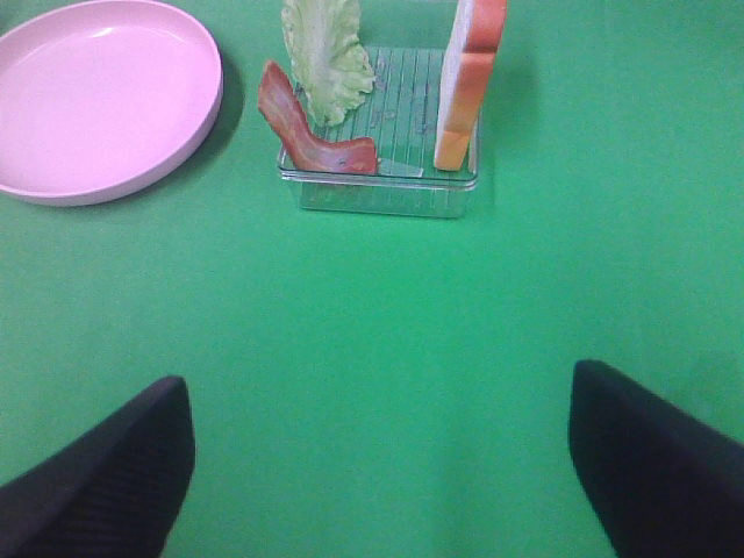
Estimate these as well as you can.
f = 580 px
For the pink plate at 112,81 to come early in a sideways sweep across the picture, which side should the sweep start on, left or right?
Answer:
Left
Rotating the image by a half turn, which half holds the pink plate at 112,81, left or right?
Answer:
Right
